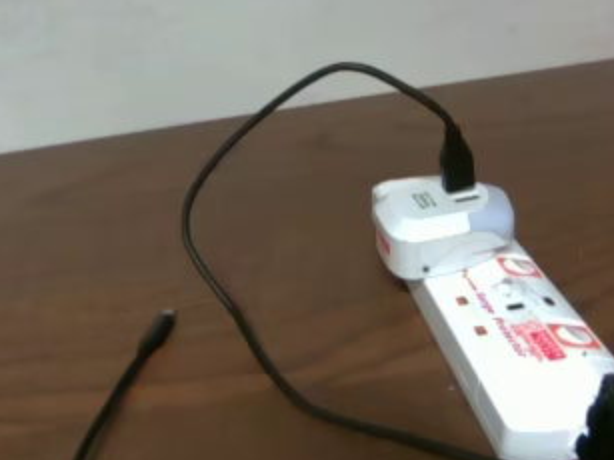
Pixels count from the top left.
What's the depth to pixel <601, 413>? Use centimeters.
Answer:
around 9.6 centimeters
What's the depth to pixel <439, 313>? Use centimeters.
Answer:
around 33.0 centimeters
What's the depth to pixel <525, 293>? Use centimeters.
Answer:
around 32.9 centimeters
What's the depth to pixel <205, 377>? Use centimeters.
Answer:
around 33.3 centimeters
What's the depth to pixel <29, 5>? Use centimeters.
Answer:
around 52.5 centimeters
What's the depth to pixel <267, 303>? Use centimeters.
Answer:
around 37.8 centimeters
